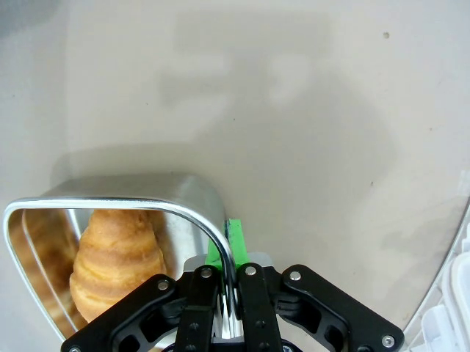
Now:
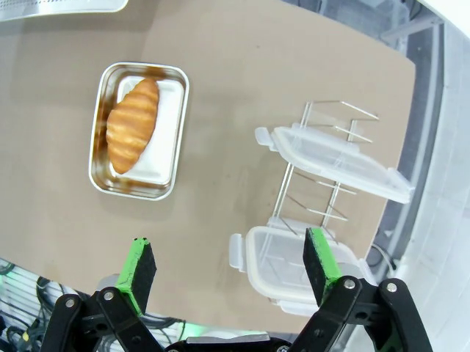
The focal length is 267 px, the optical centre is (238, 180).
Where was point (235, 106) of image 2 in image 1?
[339, 182]
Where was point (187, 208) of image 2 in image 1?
out of view
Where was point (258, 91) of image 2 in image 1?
[390, 125]
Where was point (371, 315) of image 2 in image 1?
on the gripper
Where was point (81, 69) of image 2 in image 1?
out of view
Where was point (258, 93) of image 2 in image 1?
[389, 132]
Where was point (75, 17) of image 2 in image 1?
out of view
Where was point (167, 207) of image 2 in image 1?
out of view
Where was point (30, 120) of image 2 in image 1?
out of view
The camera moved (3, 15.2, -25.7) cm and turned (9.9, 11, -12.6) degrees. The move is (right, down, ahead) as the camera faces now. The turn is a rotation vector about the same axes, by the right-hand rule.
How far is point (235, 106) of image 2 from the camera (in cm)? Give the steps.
In image 1: (339, 182)
Lens distortion: too large to triangulate
Depth by eye ≈ 40.7 cm
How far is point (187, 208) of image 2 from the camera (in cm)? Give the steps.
In image 1: out of view, so can't triangulate
Depth by eye ≈ 42.1 cm
